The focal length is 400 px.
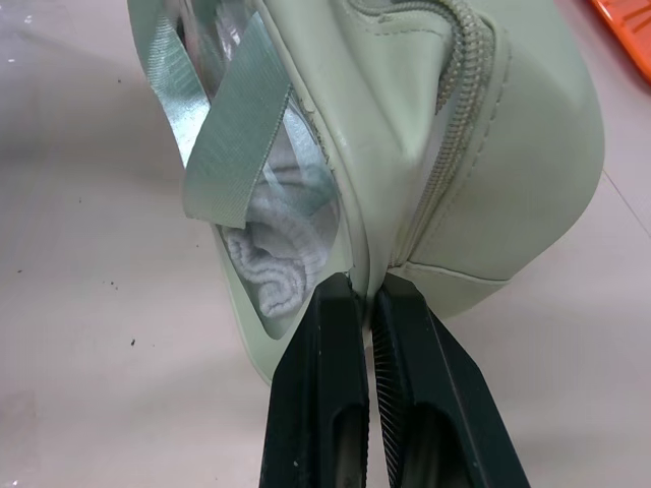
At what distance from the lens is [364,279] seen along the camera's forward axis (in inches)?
3.24

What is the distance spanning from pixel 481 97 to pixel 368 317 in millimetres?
51

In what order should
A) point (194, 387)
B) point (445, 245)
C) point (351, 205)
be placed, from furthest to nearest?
point (194, 387), point (445, 245), point (351, 205)

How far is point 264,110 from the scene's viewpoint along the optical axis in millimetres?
105

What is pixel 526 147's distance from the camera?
89 mm

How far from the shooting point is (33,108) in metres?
0.257

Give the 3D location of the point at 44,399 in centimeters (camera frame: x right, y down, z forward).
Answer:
(-12.8, 7.2, 18.4)

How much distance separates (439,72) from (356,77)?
0.016 metres

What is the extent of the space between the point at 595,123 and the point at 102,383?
0.712ft

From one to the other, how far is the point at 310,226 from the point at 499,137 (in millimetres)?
80

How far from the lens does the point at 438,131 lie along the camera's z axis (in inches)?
3.21

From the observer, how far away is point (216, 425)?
18.6 centimetres

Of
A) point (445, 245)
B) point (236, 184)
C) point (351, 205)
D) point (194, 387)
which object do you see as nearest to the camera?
point (351, 205)

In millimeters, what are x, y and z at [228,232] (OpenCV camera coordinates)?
(-41, -5, 180)

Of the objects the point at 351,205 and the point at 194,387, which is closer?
the point at 351,205

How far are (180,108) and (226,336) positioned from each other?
0.376 ft

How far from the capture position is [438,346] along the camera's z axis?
6.8 cm

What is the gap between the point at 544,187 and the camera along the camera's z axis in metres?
0.099

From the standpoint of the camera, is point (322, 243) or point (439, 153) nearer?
point (439, 153)

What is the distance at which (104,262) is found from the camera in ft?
0.706

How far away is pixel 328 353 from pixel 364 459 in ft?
0.059

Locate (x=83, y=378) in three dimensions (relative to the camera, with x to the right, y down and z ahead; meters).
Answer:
(-0.112, 0.065, 0.189)
